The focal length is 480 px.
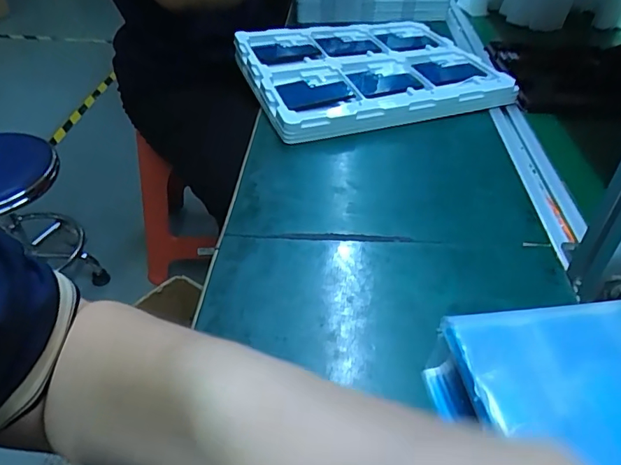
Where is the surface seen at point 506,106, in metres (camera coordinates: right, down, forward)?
(0.256, -0.165, 0.627)

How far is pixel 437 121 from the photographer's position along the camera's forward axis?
0.60m

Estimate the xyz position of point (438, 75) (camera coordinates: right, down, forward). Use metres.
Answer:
(0.170, -0.210, 0.640)

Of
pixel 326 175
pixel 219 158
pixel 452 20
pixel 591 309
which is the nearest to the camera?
pixel 591 309

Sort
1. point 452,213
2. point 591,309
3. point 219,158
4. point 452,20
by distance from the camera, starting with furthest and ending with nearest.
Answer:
point 219,158
point 452,20
point 452,213
point 591,309

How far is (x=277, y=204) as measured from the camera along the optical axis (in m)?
0.47

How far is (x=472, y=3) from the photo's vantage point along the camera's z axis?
3.156ft

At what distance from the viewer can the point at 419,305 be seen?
0.38 metres

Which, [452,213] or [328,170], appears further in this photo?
[328,170]

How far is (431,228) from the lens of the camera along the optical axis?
1.445ft

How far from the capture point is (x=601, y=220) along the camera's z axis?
352mm

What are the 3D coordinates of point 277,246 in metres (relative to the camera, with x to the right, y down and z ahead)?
(-0.030, 0.013, 0.428)

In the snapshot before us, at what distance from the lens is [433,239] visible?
43.2 centimetres

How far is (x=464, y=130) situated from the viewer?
1.949ft

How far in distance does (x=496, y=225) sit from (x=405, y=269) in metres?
0.11

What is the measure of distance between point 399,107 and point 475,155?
109 mm

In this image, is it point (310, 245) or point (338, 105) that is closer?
point (310, 245)

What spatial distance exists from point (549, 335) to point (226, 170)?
0.94 metres

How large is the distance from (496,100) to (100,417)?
582 millimetres

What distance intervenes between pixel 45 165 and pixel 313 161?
2.974 feet

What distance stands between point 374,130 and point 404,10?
43.1cm

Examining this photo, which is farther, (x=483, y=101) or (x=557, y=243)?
(x=483, y=101)

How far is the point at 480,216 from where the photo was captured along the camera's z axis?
45.8cm
